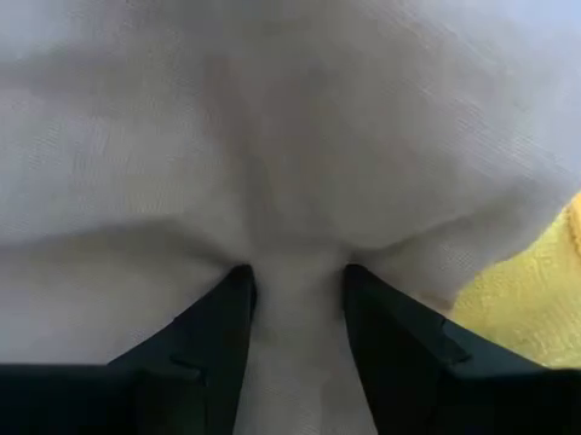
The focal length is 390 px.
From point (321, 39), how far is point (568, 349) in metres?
0.10

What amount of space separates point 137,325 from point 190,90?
64 millimetres

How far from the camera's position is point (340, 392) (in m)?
0.11

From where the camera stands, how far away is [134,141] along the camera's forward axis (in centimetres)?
9.7

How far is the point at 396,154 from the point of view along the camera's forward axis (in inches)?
3.87

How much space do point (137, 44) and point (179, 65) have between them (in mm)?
11

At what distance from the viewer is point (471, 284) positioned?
4.27 inches

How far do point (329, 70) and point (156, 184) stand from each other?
0.166ft

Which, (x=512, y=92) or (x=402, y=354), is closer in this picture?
(x=402, y=354)

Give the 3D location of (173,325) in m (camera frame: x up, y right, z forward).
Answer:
(-0.020, -0.021, 0.069)

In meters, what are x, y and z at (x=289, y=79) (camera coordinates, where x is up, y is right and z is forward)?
(0.033, 0.000, 0.095)

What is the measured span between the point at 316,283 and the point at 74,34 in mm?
87

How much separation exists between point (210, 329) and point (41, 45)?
7.9cm

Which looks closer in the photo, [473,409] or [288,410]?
[473,409]

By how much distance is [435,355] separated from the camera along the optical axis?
2.47 inches

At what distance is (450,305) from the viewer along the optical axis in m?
0.11

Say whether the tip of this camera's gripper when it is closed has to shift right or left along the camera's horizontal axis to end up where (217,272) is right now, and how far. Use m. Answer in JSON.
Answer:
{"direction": "left", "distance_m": 0.023}

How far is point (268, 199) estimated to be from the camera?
0.10m

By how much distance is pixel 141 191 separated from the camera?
97mm

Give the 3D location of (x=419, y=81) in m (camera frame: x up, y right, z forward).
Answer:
(0.032, 0.030, 0.093)

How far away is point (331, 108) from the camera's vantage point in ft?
0.32

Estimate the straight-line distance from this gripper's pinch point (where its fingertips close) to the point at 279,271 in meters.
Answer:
0.009

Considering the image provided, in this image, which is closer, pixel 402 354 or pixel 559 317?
pixel 402 354

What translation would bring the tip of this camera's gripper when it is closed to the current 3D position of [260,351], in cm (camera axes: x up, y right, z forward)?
(-1.7, -1.1, -0.2)

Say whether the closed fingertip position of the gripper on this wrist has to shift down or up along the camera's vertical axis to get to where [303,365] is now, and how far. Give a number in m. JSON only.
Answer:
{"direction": "down", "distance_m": 0.021}
